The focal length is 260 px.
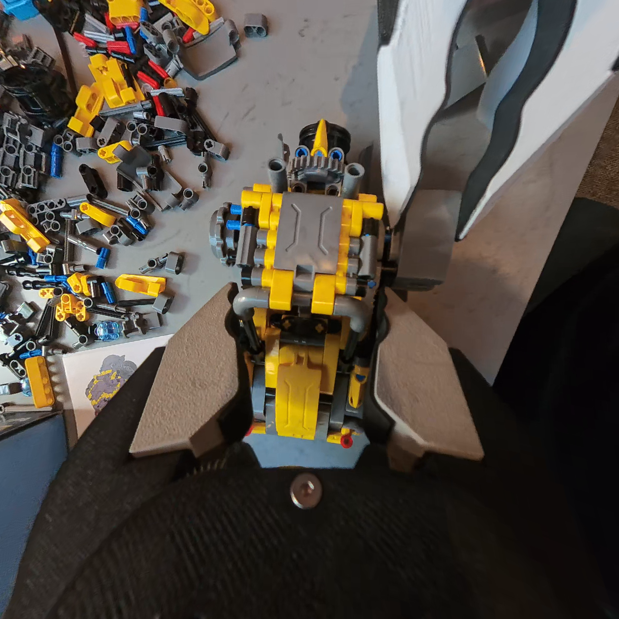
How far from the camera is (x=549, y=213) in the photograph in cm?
17.4

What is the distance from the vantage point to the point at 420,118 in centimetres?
9.4

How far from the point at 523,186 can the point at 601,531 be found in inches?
9.88

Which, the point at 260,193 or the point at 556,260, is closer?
the point at 260,193

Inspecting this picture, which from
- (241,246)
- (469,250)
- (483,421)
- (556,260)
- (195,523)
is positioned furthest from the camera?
(556,260)

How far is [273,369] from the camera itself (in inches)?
5.43

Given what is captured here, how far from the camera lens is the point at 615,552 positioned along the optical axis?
0.594 feet

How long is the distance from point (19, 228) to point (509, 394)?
0.444 meters

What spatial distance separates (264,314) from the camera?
0.420ft

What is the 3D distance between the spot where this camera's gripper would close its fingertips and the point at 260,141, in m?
0.115

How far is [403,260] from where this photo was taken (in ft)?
0.412

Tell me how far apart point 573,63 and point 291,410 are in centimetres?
17.3

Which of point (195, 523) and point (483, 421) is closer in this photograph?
point (195, 523)

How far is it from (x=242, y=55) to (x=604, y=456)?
38.4cm

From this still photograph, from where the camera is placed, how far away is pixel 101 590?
39 millimetres

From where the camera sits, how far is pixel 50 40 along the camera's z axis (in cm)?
19.1

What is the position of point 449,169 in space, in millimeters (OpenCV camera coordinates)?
(95, -96, 177)

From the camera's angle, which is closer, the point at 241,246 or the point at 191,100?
the point at 241,246

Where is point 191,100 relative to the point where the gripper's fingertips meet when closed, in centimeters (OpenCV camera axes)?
(-8.2, -13.1, 2.9)

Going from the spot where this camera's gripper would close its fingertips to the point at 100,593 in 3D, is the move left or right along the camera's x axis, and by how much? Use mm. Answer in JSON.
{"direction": "left", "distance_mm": 31}

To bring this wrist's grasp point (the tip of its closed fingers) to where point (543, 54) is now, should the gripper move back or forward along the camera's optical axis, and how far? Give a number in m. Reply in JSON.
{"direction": "back", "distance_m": 0.067}

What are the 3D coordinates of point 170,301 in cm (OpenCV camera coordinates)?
(-10.3, -0.6, 19.3)

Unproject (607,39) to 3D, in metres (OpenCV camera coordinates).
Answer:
(0.089, -0.081, 0.078)

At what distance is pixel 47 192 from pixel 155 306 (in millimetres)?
122

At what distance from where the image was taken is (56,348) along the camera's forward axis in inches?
7.85

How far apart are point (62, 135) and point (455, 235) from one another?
0.270 m

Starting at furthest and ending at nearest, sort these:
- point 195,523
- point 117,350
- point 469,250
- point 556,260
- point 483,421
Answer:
point 556,260 → point 117,350 → point 469,250 → point 483,421 → point 195,523
